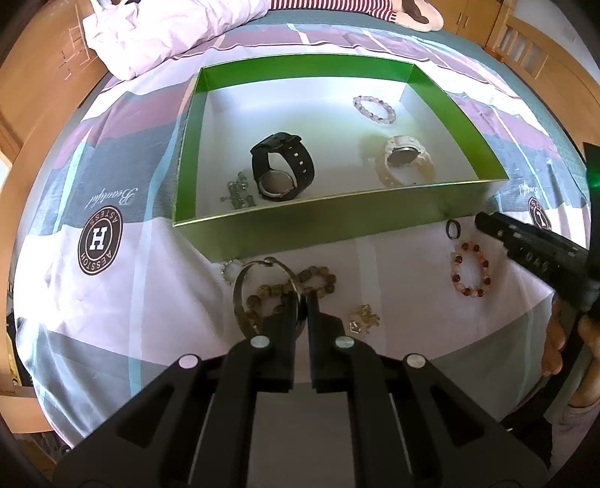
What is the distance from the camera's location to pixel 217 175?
214 millimetres

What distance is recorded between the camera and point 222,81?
0.212m

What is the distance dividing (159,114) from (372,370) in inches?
14.94

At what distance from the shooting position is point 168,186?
209 millimetres

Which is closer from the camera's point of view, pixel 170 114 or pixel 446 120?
pixel 446 120

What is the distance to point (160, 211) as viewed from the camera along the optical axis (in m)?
0.197

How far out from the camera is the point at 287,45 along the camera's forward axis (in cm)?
35.7

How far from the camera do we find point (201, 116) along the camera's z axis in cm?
19.0

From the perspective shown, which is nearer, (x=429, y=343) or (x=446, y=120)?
(x=429, y=343)

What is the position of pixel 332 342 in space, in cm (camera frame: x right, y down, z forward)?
(1.2, 3.8, 7.8)

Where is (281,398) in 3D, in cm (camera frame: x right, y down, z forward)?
(-1.4, 11.7, 14.1)

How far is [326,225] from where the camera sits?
0.508 ft

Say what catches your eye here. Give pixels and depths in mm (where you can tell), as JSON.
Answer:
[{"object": "black watch", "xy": [283, 166]}, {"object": "brown bead bracelet", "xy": [319, 277]}, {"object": "pale bead bracelet", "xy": [374, 109]}, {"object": "green box", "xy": [300, 228], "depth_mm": 153}, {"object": "white watch", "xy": [405, 159], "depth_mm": 211}, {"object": "silver bangle", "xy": [239, 289]}]

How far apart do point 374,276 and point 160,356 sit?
0.191 meters

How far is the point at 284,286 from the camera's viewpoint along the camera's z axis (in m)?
0.174

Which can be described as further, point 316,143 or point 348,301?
point 316,143

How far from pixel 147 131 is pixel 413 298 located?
37.6cm

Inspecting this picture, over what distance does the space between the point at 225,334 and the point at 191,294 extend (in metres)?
0.043
